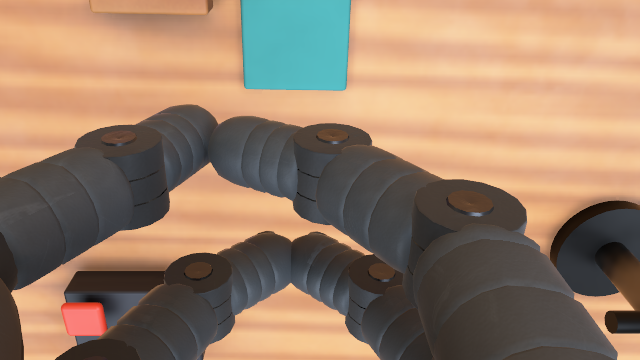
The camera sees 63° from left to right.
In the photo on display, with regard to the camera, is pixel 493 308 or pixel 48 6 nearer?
pixel 493 308

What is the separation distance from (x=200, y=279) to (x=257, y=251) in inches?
0.68

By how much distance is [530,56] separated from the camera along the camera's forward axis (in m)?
0.279

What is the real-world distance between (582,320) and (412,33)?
231 millimetres

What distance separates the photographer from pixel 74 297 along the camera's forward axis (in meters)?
0.317

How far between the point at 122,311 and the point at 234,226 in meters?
0.087

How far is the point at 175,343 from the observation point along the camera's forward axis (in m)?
0.108

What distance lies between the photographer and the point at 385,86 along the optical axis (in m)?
0.284

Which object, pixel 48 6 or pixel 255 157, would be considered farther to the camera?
pixel 48 6

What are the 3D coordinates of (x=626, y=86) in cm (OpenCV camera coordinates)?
(17.0, -5.2, 28.8)

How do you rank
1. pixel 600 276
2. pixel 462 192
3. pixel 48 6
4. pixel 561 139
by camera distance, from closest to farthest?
pixel 462 192 → pixel 48 6 → pixel 561 139 → pixel 600 276

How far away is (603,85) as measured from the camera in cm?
28.8

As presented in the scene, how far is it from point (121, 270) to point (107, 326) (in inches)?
1.39

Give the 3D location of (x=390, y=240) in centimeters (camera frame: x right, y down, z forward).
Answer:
(1.2, 1.0, 8.6)

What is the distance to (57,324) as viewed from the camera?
355 mm

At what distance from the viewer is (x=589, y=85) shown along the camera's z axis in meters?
0.287

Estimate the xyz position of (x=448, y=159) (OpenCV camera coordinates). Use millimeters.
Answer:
(75, -12, 306)

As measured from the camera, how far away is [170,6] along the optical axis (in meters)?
0.244

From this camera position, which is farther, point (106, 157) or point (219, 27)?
point (219, 27)

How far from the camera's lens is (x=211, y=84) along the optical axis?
28.0 cm

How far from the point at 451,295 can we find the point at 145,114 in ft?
0.828

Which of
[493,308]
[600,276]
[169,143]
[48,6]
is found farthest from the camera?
[600,276]
